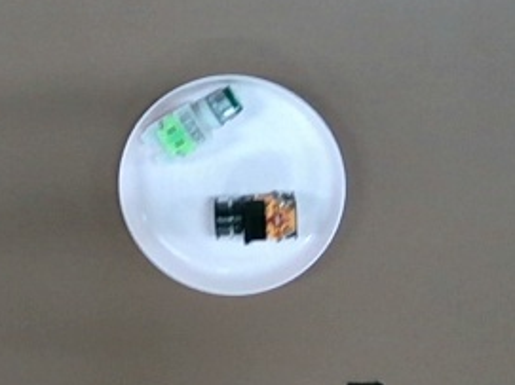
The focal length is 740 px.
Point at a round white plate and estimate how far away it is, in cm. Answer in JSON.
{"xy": [276, 148], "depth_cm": 60.4}
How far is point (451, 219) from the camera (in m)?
0.597
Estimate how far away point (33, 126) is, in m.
0.633
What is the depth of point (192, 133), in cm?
58.4
